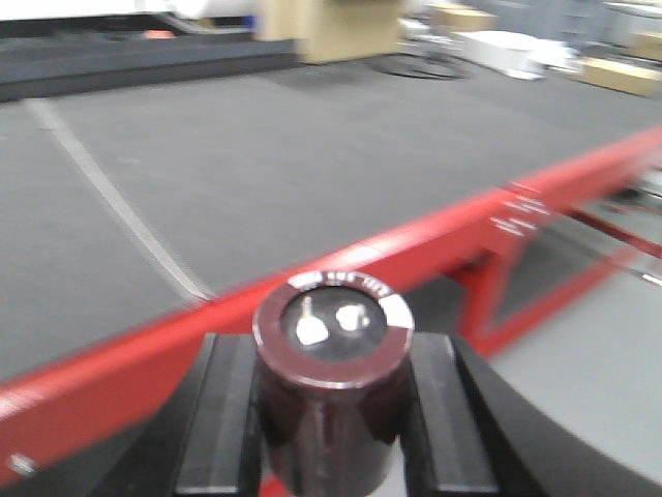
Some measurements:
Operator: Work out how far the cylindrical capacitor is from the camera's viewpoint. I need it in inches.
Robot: 3.9
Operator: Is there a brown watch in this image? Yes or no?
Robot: no
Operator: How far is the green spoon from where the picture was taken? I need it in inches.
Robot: no green spoon in this image
